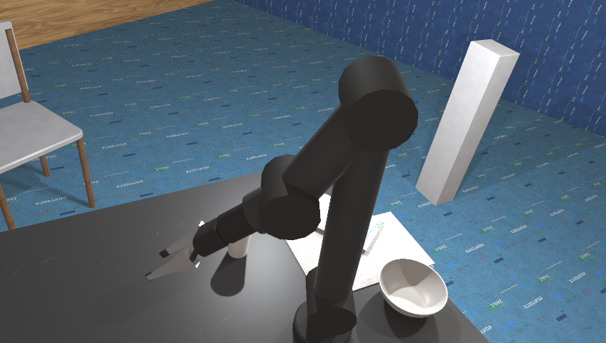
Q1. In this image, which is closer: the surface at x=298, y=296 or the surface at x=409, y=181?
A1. The surface at x=298, y=296 is closer.

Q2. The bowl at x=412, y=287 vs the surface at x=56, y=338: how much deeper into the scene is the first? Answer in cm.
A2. 22.3 cm behind.

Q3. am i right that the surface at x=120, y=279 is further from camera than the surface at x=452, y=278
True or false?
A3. False

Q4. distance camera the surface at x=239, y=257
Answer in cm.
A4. It's roughly 110.1 cm from the lens.

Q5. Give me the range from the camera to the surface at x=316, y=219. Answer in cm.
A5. Approximately 69.3 cm.

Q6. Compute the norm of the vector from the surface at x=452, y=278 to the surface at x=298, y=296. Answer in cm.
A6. Somewhere around 145.5 cm.

